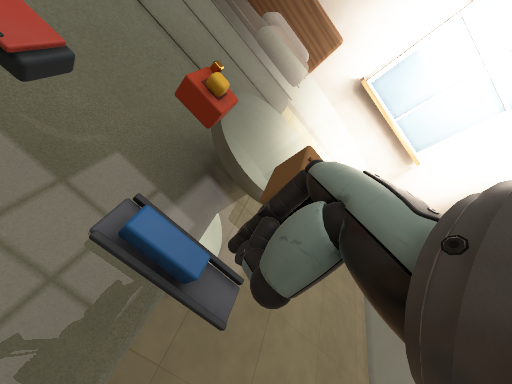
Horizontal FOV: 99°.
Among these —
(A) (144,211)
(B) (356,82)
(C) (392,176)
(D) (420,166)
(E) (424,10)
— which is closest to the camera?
(A) (144,211)

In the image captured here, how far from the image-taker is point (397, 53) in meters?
2.164

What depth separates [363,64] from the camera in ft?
7.547

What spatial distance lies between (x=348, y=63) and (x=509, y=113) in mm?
1619

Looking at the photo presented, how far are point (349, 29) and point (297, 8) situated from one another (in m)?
0.652

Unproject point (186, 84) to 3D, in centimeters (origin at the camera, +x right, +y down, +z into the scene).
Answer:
(-11.1, -17.2, 35.1)

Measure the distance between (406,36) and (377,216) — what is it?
285.1 cm

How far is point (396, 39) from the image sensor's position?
82.86 inches

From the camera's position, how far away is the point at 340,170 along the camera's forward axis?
9.3 cm

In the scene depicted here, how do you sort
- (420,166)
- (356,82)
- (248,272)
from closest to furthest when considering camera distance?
(248,272) → (356,82) → (420,166)

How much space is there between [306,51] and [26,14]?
2049 mm

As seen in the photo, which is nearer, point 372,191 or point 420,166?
point 372,191

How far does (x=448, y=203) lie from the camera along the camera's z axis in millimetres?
2116

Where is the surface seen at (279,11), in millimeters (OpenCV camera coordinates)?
(204, -1570, 1907)

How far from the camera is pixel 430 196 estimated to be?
231.4 centimetres

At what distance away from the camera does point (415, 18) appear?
198.1 centimetres

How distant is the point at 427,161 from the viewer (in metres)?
2.682

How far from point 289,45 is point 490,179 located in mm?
2152

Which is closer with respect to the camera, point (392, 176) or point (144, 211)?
point (144, 211)

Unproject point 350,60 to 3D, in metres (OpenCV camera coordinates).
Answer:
(0.997, -1.388, 2.314)

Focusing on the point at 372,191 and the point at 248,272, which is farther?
the point at 248,272

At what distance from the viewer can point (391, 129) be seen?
8.502 ft

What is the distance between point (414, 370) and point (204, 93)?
1.255ft
